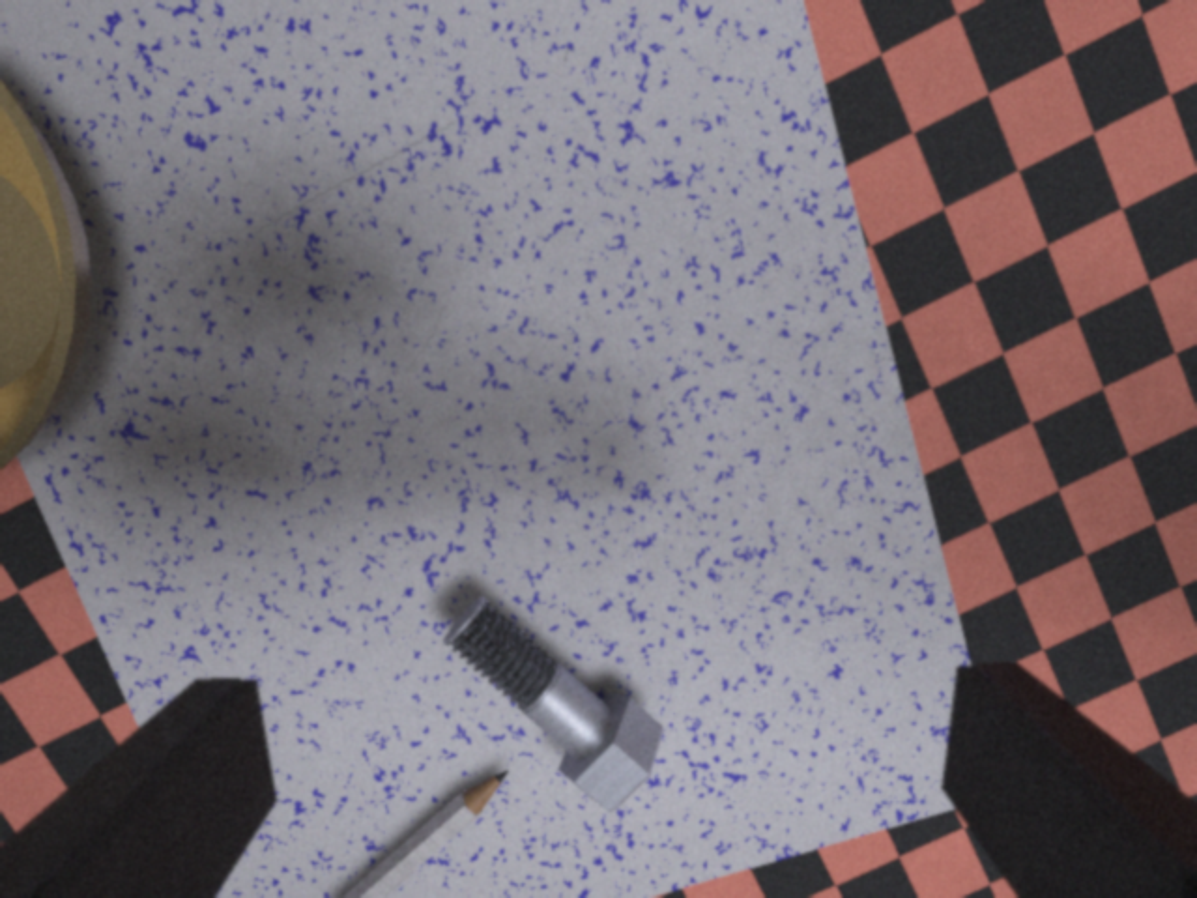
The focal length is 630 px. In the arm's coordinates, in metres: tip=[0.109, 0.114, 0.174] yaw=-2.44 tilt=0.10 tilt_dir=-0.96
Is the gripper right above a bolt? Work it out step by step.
Bolt: pixel (562, 708)
Spot straight below the gripper: (599, 531)
Offset right in the picture: about -0.011 m
Offset up in the picture: about -0.042 m
Picture right, in the arm's axes = (cos(yaw), sin(yaw)) = (cos(-2.44), sin(-2.44)) = (-0.764, -0.645)
Picture up, in the arm's axes = (-sin(yaw), cos(yaw)) = (0.645, -0.764)
Move = offset right * picture right + offset up * picture up = -0.011 * (-0.764, -0.645) + (-0.042) * (0.645, -0.764) = (-0.019, 0.039) m
Target = tip + move = (0.109, 0.114) + (-0.019, 0.039) = (0.090, 0.153) m
Length of the move = sqrt((-0.019)^2 + 0.039^2) = 0.043 m
Lined up (within 0.02 m)? 0.043 >= 0.02, so no
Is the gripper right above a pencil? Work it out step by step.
Pencil: pixel (427, 840)
Spot straight below the gripper: (599, 531)
Offset right in the picture: about -0.051 m
Offset up in the picture: about -0.088 m
Picture right, in the arm's axes = (cos(yaw), sin(yaw)) = (cos(-2.44), sin(-2.44)) = (-0.764, -0.645)
Picture up, in the arm's axes = (-sin(yaw), cos(yaw)) = (0.645, -0.764)
Move = offset right * picture right + offset up * picture up = -0.051 * (-0.764, -0.645) + (-0.088) * (0.645, -0.764) = (-0.018, 0.100) m
Target = tip + move = (0.109, 0.114) + (-0.018, 0.100) = (0.091, 0.214) m
Length of the move = sqrt((-0.018)^2 + 0.100^2) = 0.102 m
Lined up (within 0.02 m)? 0.102 >= 0.02, so no
